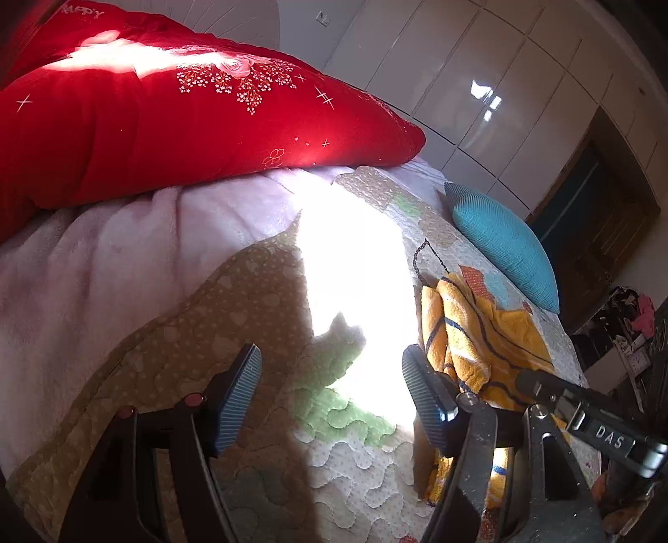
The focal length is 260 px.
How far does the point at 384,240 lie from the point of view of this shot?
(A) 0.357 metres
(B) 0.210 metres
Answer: A
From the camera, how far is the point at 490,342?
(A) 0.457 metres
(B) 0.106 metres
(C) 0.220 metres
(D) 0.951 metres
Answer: C
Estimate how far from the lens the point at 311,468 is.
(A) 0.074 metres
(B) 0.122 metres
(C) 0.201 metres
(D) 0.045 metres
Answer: B
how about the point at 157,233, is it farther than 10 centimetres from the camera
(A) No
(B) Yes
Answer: B
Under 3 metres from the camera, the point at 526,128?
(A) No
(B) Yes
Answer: B
